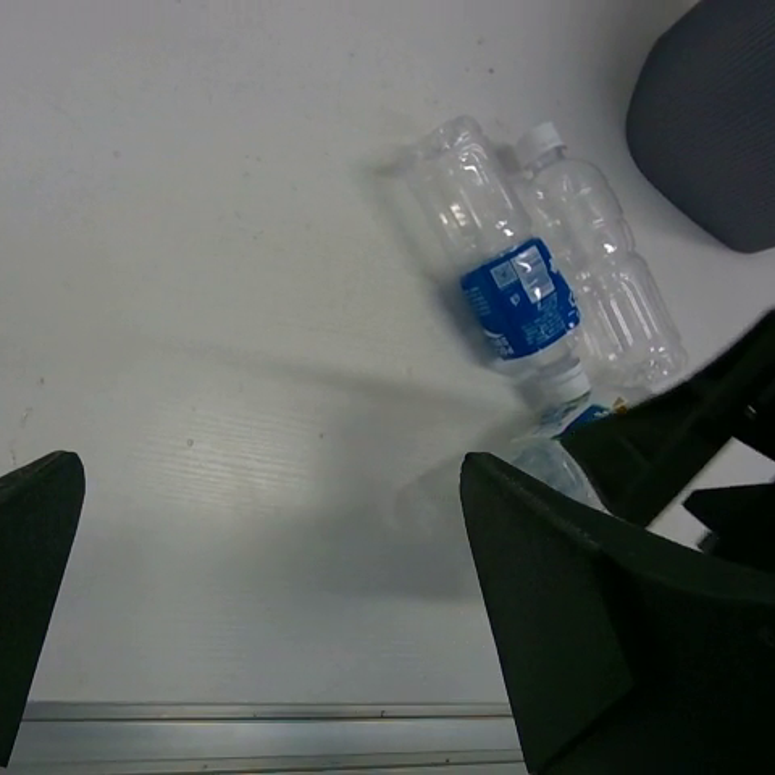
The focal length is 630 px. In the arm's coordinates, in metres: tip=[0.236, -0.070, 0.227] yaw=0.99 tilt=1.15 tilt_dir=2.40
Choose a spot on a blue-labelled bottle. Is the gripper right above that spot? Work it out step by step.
Blue-labelled bottle: pixel (511, 281)
Where the gripper would land: (148, 513)
Gap right in the picture ≈ 0.220 m
Gap up in the picture ≈ 0.151 m
Picture right, in the arm's axes = (cos(yaw), sin(yaw)) = (cos(0.99), sin(0.99)) = (0.549, 0.836)
Picture up, in the arm's axes = (-sin(yaw), cos(yaw)) = (-0.836, 0.549)
Move = gap right · picture right + gap up · picture up = 0.220 · (0.549, 0.836) + 0.151 · (-0.836, 0.549) = (-0.005, 0.267) m
New position = tip + move = (0.236, -0.070) + (-0.005, 0.267) = (0.231, 0.197) m
Length of the move = √((-0.005)² + 0.267²) = 0.267 m
Lined up (within 0.02 m)? 0.267 ≥ 0.02, so no
